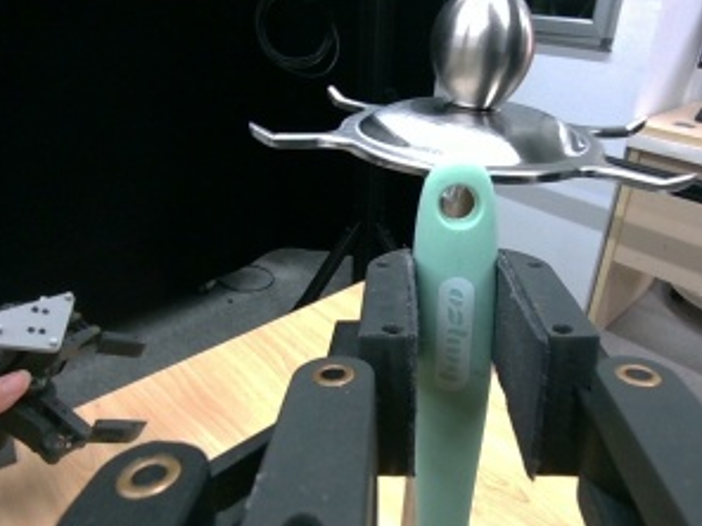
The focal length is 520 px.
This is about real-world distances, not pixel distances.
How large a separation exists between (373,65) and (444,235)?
1530 mm

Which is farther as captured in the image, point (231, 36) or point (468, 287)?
point (231, 36)

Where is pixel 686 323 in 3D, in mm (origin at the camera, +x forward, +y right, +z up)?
(1717, 1201, -218)

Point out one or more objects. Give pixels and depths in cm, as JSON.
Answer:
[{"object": "handle", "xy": [454, 342], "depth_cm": 10.7}]

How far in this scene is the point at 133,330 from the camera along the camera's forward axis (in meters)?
1.723

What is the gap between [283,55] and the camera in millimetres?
1647

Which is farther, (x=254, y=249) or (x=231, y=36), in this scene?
(x=254, y=249)

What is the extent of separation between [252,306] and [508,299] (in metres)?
1.766

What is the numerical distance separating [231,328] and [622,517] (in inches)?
67.68

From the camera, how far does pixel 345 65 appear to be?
1718 millimetres

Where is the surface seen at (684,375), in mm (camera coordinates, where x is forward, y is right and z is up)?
(1487, 1032, -351)

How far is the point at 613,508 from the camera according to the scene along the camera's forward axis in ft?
0.209

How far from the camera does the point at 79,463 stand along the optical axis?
534mm

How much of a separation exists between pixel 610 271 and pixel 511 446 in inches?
46.02

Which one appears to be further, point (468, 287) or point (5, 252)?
point (5, 252)

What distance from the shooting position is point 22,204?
4.555ft

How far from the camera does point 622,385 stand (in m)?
0.063

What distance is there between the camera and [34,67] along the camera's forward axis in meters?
1.286
